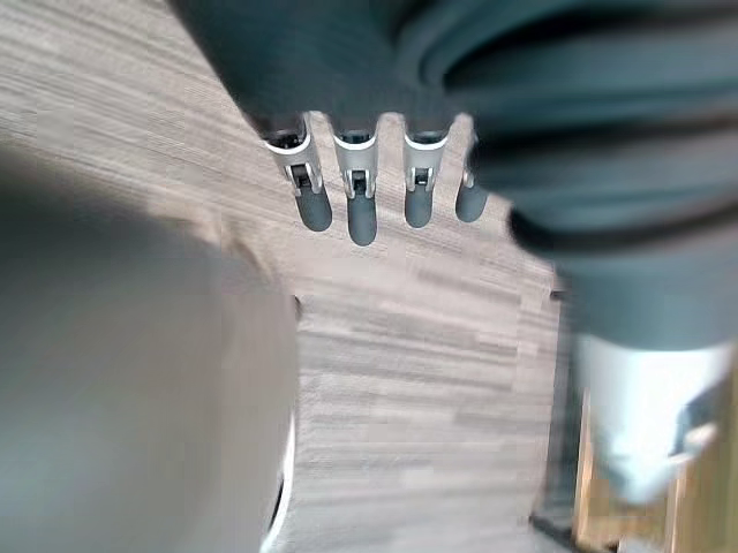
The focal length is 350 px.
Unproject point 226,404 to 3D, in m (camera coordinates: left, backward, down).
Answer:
(0.066, -0.151, 0.052)

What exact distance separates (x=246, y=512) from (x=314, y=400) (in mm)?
427

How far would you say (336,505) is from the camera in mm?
588

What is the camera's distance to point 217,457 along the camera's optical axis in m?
0.15

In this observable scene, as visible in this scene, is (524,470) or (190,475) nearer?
(190,475)

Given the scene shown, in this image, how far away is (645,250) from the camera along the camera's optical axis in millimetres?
58

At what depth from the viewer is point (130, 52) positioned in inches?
18.22

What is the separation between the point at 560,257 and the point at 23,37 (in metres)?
0.65

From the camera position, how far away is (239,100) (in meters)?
0.08

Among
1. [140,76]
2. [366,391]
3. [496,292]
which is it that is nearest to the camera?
[140,76]

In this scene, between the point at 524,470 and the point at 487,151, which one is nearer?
the point at 487,151

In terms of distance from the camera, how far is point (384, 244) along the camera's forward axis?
0.65 meters

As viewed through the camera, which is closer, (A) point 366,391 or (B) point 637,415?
(B) point 637,415

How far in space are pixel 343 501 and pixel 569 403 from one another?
2.023ft

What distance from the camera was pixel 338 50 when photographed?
0.06m

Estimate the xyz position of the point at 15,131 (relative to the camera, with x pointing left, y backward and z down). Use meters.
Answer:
(0.429, -0.406, -0.181)

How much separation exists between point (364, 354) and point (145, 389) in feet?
1.66

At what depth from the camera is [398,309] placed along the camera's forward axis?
0.66 m

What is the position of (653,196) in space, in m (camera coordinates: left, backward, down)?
(-0.040, -0.051, -0.013)

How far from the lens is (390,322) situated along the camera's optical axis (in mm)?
651

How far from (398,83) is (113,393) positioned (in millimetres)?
132

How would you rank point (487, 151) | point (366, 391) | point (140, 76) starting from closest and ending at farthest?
point (487, 151), point (140, 76), point (366, 391)

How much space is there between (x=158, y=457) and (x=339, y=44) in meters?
0.14
